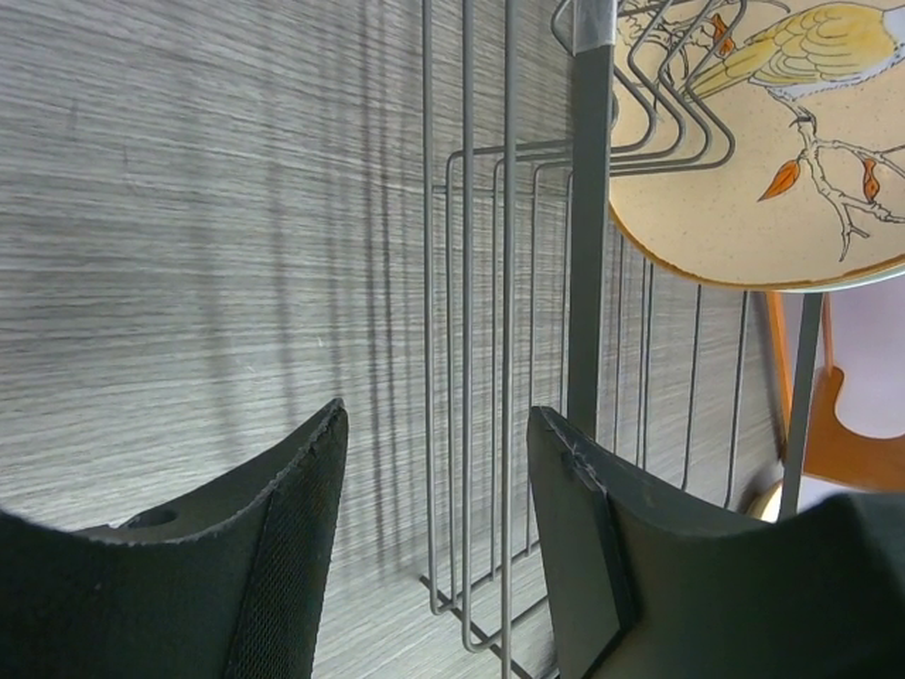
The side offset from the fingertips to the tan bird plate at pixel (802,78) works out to 6.4 in to the right.
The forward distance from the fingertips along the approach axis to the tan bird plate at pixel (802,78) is 6.6 in.
